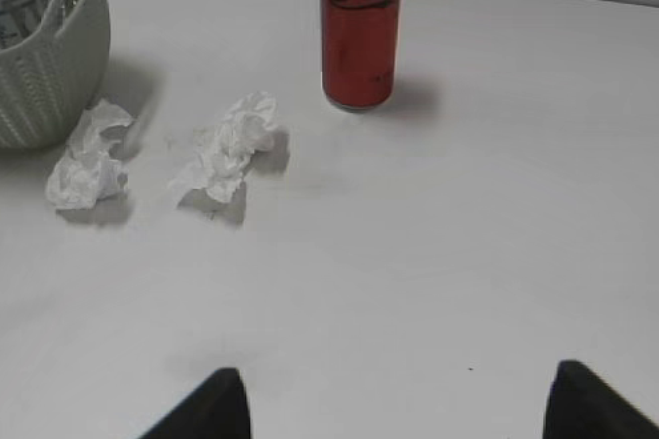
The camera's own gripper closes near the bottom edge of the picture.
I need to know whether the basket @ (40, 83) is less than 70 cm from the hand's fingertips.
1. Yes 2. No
1
